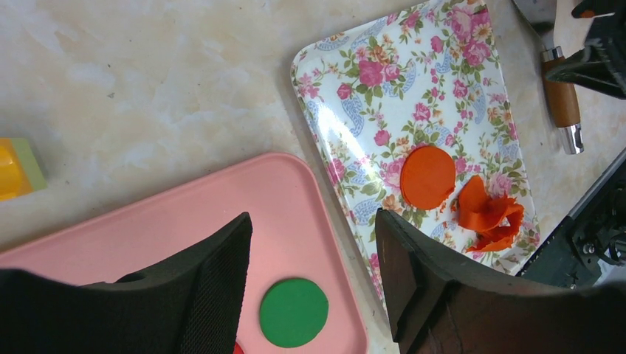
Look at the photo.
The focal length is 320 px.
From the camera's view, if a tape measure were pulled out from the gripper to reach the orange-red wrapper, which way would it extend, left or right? right
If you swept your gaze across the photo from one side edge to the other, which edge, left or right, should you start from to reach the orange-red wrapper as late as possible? left
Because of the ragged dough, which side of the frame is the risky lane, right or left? right
